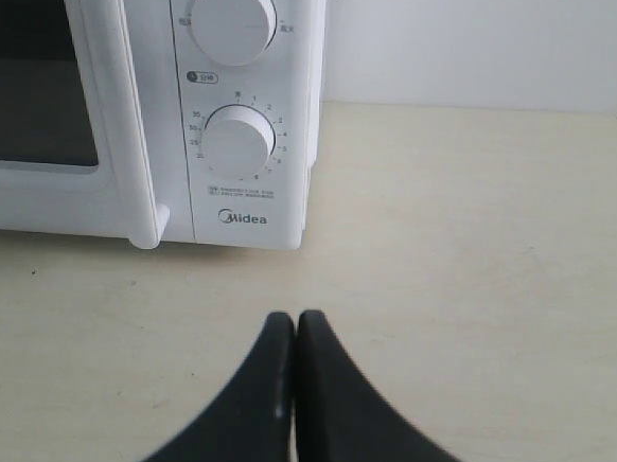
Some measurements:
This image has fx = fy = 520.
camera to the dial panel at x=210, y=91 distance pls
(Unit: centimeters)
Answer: 31.8
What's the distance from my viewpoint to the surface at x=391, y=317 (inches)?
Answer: 14.0
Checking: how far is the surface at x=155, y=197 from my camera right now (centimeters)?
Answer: 37.0
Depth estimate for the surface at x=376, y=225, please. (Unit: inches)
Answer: 17.4
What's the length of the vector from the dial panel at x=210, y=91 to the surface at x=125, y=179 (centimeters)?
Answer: 7.7
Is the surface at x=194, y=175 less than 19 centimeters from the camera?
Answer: no
